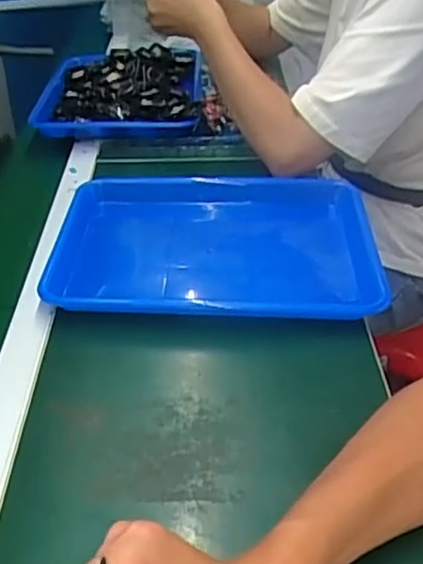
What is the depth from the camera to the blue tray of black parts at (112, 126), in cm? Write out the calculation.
Edge pixels: (38, 98), (201, 96)
True size across the line of sight ≈ 27.4 cm
Size in the image = sqrt((201 - 38)^2 + (98 - 96)^2) = 163 px
Focal length ≈ 620 px
Depth = focal length * true size / size in the image = 620 * 27.4 / 163 = 104.2 cm
